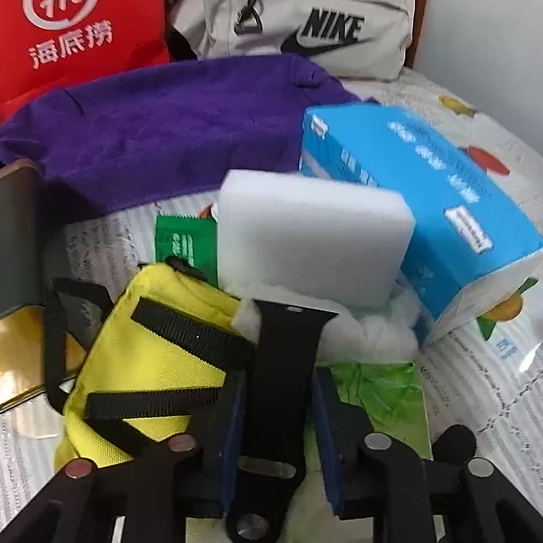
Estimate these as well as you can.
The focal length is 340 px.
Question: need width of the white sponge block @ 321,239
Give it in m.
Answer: 0.048 metres.

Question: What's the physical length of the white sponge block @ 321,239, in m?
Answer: 0.078 metres.

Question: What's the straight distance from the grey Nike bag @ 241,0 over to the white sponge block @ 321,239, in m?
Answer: 0.356 metres.

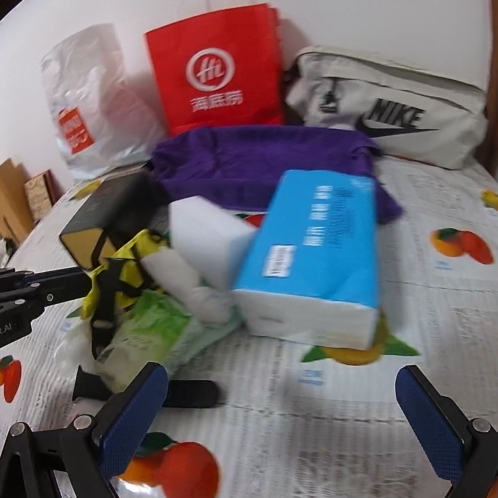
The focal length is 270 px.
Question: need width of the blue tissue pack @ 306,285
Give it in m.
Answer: 0.084 metres.

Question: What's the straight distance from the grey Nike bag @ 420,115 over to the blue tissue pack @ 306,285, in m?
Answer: 0.378 metres.

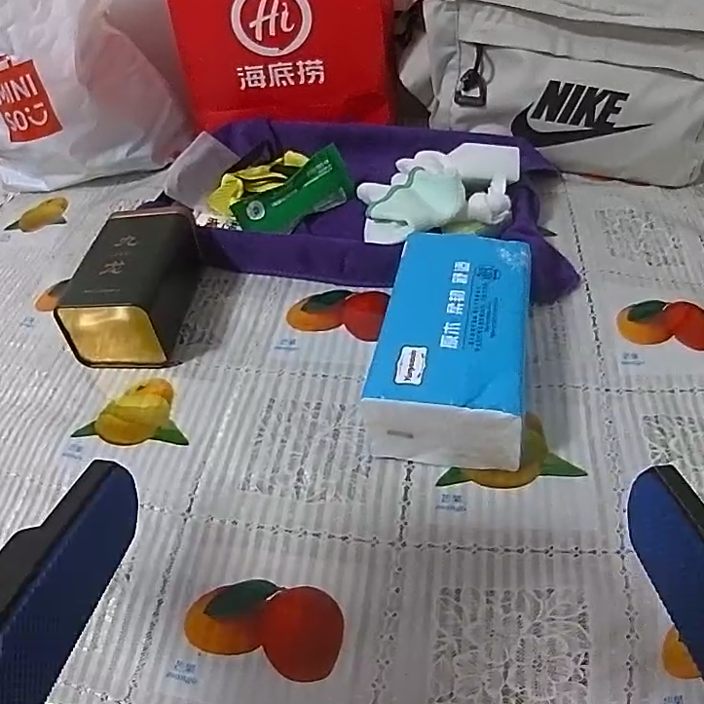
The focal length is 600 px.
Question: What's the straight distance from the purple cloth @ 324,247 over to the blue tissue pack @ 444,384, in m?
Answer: 0.182 metres.

